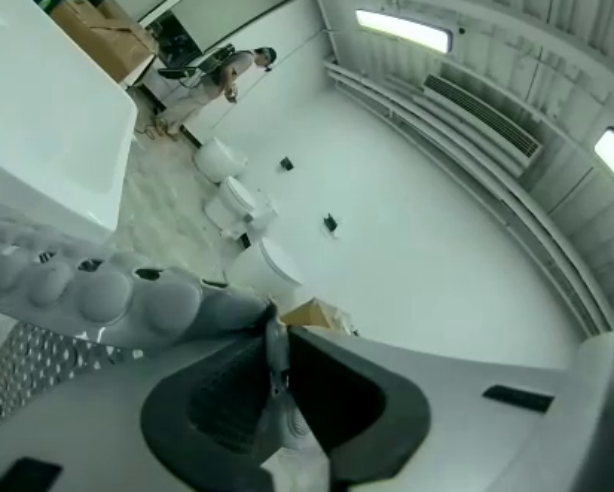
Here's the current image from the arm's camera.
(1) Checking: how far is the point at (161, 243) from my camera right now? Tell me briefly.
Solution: The point at (161, 243) sits 4.2 feet from the camera.
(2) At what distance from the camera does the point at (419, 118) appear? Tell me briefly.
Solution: Seen from the camera, the point at (419, 118) lies at a depth of 7.2 feet.
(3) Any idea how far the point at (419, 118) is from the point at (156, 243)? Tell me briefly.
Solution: The point at (419, 118) and the point at (156, 243) are 9.2 feet apart.
